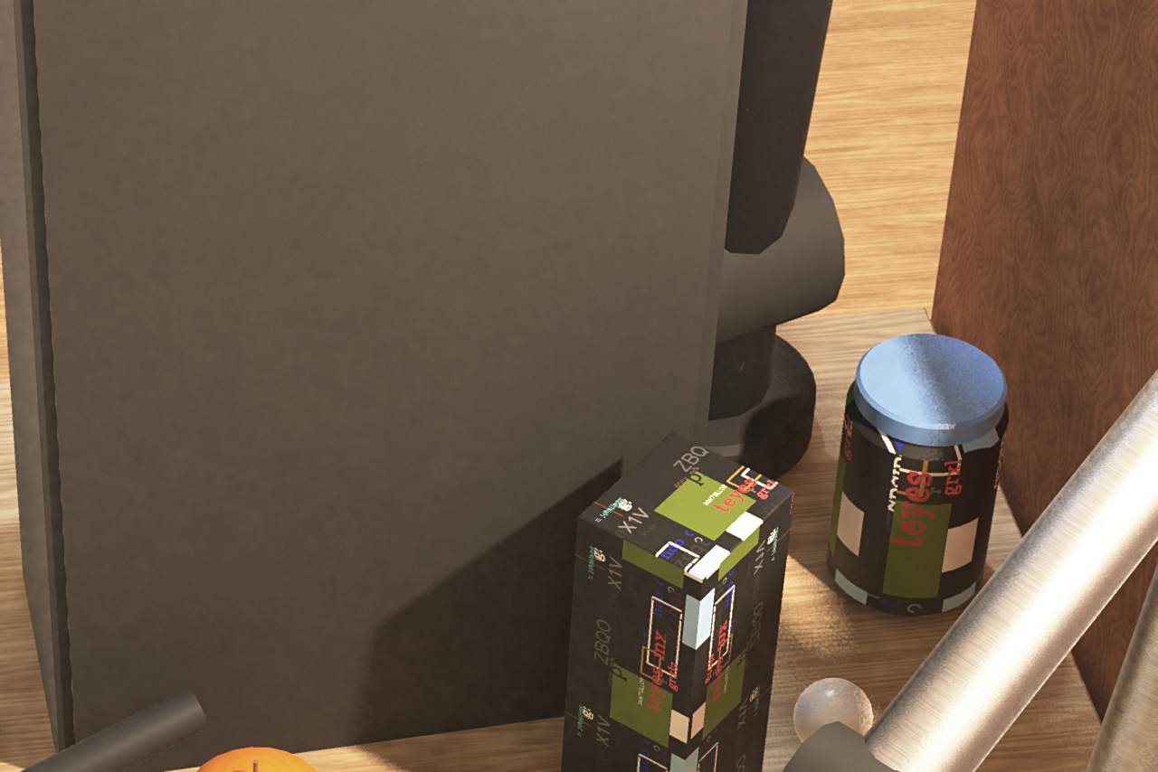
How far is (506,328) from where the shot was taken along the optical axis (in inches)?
63.68

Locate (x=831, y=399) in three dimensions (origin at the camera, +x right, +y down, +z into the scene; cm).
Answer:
(14.3, 0.7, 199.6)

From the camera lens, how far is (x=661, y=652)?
161.9cm

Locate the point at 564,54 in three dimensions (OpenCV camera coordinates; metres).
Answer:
(-0.006, -0.144, 1.528)

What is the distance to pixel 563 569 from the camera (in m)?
1.723

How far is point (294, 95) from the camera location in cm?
150.7

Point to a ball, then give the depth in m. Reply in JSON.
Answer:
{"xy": [831, 707], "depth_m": 1.750}

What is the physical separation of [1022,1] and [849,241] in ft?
5.058

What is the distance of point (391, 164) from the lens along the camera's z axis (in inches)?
60.74

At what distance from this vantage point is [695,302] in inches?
64.37

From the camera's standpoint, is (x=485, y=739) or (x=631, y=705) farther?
(x=485, y=739)

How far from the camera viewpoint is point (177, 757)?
174.0cm

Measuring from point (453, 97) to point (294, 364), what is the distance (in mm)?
156

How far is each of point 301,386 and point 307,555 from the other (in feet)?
0.342

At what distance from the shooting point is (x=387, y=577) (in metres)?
1.698

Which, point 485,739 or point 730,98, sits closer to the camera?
point 730,98

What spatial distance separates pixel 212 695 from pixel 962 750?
1.608ft

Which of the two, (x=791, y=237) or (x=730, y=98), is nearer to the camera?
(x=730, y=98)
